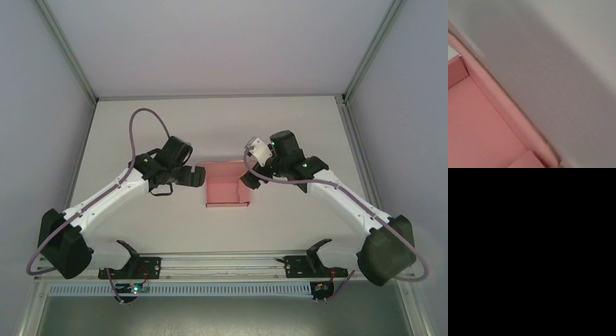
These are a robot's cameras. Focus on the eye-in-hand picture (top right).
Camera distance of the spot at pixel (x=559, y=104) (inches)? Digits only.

10.6

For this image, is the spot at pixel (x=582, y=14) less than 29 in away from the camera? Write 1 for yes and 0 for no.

1

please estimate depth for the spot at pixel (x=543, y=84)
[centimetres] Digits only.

28.0

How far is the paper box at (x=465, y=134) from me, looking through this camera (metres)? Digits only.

0.256

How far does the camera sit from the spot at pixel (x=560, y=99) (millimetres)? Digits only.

272

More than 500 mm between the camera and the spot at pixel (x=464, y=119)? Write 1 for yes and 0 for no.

0

